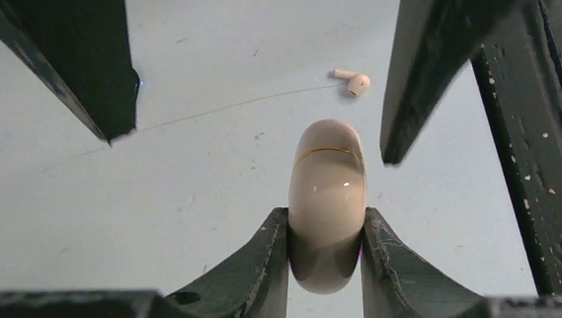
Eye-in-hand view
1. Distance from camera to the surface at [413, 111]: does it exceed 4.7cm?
Yep.
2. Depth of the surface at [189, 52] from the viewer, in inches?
~14.3in.
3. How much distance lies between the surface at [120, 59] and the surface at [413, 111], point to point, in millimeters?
~77mm.
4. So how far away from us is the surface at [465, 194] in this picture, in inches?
~12.5in.
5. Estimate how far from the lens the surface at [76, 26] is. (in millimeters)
~98mm.
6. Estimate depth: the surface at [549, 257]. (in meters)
~0.298m.
